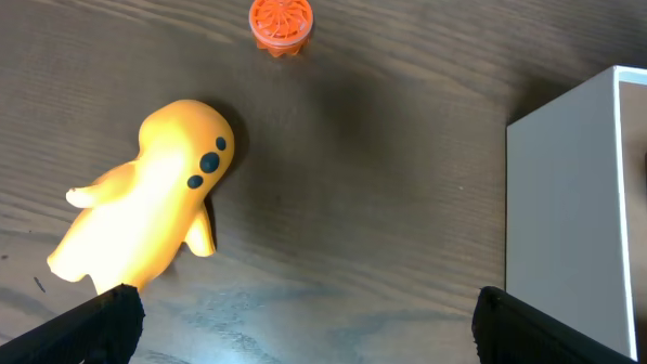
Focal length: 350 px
To move the yellow figure toy farther from the middle of the picture, which way would it have to go, left or right?
A) left
B) right
A
The small round orange ridged cap at pixel (x=280, y=11) is not as close as the yellow figure toy to which side edge of the photo, left or right?
A) left
B) right
A
